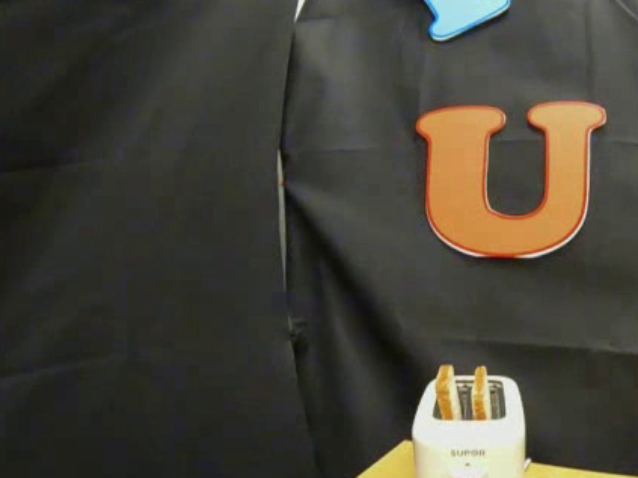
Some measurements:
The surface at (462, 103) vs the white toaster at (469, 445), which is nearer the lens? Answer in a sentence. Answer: The white toaster at (469, 445) is closer to the camera.
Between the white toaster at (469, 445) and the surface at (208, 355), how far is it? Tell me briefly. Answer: 54.0 cm or so.
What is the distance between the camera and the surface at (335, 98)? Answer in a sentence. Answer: It's 89.7 cm away.
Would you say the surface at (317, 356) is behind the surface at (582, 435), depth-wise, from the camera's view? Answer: yes
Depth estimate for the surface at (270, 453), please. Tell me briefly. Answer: Maybe 84.9 cm.
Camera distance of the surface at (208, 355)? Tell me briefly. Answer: Close to 81.6 cm.
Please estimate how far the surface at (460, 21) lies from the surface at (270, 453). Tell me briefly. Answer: roughly 97.7 cm
